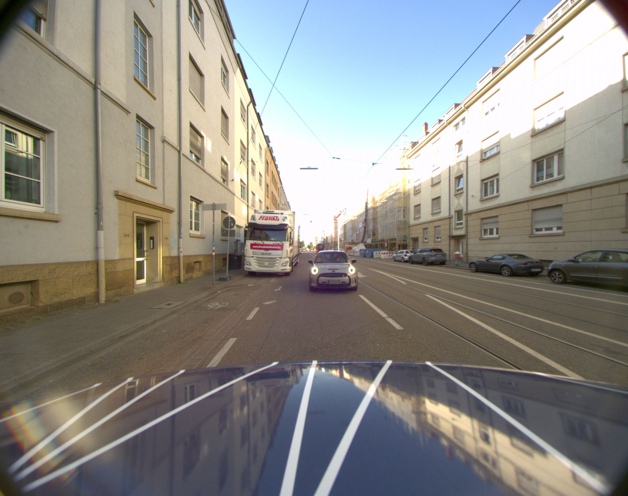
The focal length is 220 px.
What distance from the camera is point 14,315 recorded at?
4098 mm

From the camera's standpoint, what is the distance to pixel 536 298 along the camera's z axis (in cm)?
705

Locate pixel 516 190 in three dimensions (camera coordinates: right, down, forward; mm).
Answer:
(14093, -4187, 15466)

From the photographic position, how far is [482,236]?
18501 mm

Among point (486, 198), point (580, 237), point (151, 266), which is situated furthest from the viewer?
point (486, 198)

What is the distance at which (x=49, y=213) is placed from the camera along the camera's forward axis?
4.55 meters

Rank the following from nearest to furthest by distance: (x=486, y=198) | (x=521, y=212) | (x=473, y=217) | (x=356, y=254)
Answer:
(x=521, y=212) → (x=486, y=198) → (x=473, y=217) → (x=356, y=254)

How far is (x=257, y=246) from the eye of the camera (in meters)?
11.4

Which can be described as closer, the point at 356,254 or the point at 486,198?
the point at 486,198

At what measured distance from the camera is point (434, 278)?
12.1 meters

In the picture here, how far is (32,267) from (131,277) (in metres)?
2.45

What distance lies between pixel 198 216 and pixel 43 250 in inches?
278

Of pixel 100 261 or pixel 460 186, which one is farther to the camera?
pixel 460 186

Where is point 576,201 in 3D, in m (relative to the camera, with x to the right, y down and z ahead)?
(14.22, -2.67, 12.01)

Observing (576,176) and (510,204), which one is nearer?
(576,176)

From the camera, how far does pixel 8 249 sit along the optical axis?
3.93 m

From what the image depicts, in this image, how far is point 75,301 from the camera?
5.02 metres

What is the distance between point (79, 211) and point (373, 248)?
3778cm

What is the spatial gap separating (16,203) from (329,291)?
24.4 ft

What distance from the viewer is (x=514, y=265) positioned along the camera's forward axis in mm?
11743

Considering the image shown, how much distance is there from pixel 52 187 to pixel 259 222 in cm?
748

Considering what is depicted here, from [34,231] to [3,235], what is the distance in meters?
0.45

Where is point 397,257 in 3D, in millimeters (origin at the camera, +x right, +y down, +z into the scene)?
(9835, 840, 26222)
